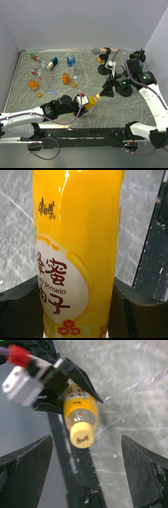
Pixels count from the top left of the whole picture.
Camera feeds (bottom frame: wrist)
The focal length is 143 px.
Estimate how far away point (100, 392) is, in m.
0.464
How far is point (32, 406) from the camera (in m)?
0.233
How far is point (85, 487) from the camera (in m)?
0.433
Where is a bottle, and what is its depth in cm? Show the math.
Location: (80, 408)
Endpoints: (64, 417), (98, 412)
Span in pixels = √((98 − 64)² + (417 − 412)²) = 34 px
Actual span ≈ 5.3 cm
Depth = focal length × actual span ÷ span in pixels = 143 × 5.3 ÷ 34 = 22.3 cm
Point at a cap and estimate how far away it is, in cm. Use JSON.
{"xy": [82, 436], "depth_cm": 17.1}
